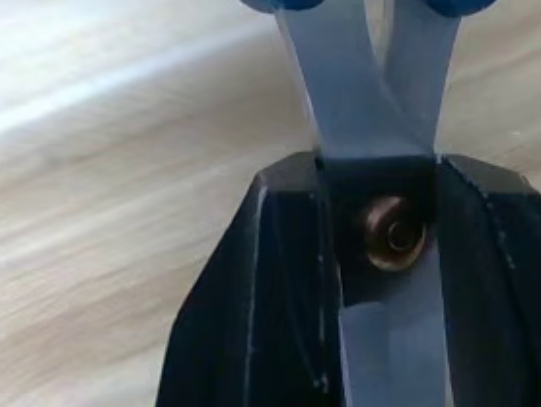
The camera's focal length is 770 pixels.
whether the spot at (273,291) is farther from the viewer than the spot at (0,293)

No.

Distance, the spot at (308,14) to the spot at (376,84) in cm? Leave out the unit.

1.3

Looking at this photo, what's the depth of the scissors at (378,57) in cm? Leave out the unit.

10.1

